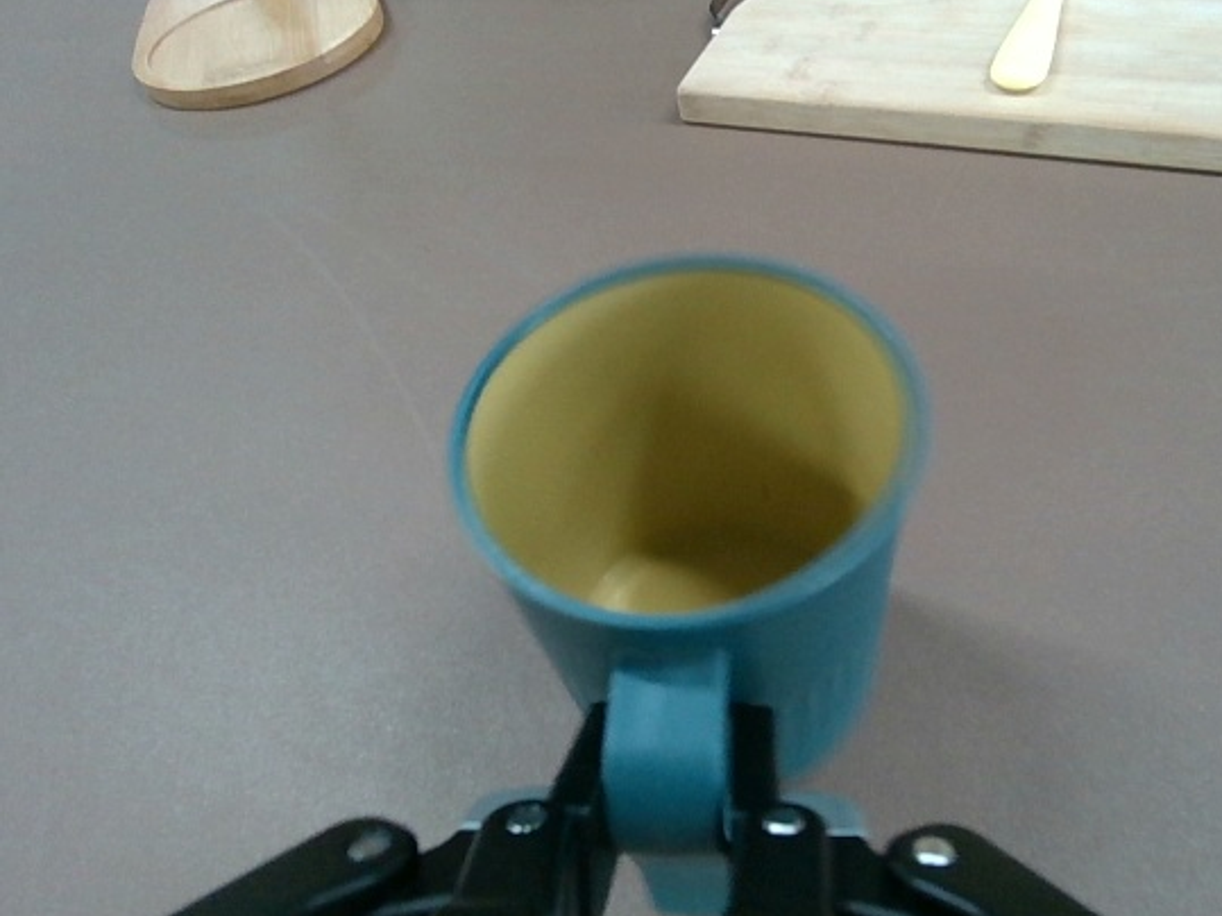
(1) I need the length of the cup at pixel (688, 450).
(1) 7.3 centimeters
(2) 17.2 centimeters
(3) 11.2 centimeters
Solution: (3)
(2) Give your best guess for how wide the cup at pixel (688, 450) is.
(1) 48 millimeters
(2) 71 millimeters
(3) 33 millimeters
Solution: (2)
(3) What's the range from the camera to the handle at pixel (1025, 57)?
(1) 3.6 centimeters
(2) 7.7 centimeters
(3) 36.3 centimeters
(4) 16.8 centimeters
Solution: (3)
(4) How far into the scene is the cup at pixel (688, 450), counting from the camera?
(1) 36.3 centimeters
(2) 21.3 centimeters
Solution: (2)
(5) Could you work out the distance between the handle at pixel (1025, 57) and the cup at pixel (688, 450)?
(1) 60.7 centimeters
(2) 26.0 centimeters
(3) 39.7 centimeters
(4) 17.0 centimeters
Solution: (2)
